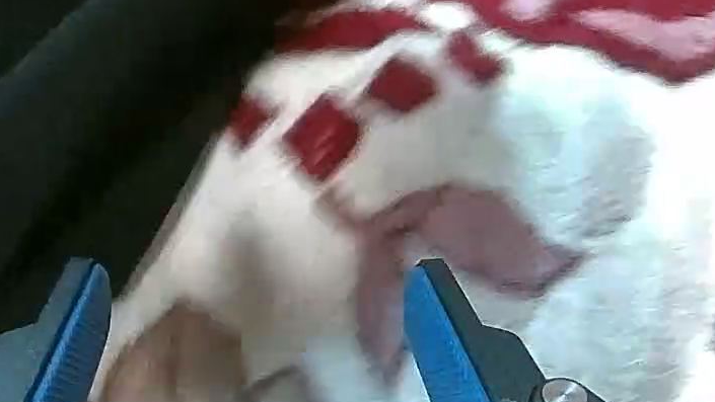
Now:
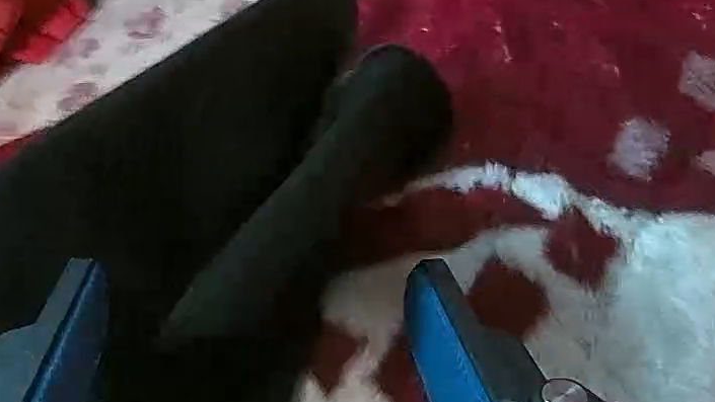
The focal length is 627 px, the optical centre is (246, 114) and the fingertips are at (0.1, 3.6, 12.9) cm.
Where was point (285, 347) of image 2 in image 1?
[194, 97]
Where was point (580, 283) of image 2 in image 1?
[469, 84]
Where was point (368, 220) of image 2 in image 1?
[295, 26]
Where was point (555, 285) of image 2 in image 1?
[446, 81]
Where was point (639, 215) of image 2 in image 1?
[526, 45]
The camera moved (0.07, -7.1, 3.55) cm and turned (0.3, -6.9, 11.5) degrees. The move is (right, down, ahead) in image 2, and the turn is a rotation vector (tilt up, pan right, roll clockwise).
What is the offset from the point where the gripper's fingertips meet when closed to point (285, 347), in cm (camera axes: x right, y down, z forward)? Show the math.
Same point in image 1: (194, 97)
Lens distortion: small
Without the rotation = (194, 97) rotated by (-0.3, 6.9, -11.5) degrees = (267, 103)
Disparity in y = 103 - 347 = -244 px
Pixels from centre = 103 - 114 = -11 px
Depth = (focal length * move down - pixels from centre * move ahead) / disparity = (627 * (-7.1) - (-11) * 3.55) / (-244) = (-4451.7 - (-39.05)) / (-244) = -4412.65 / (-244) = 18.1 cm
Right of the camera: about 1.2 cm
Down from the camera: about 7.1 cm
Offset = (right, down, depth) - fingertips = (1.2, 7.1, 18.1) - (0.1, 3.6, 12.9) = (1.1, 3.5, 5.2) cm
Would the fingertips close on that exact spot? no
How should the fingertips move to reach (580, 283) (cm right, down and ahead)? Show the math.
Same point in image 1: (469, 84)
Lens distortion: too large to triangulate
Estimated depth: about 14.8 cm
Right of the camera: about 9.0 cm
Down from the camera: about 4.6 cm
Offset = (right, down, depth) - fingertips = (9.0, 4.6, 14.8) - (0.1, 3.6, 12.9) = (8.9, 1.0, 1.9) cm
Would the fingertips close on that exact spot? no
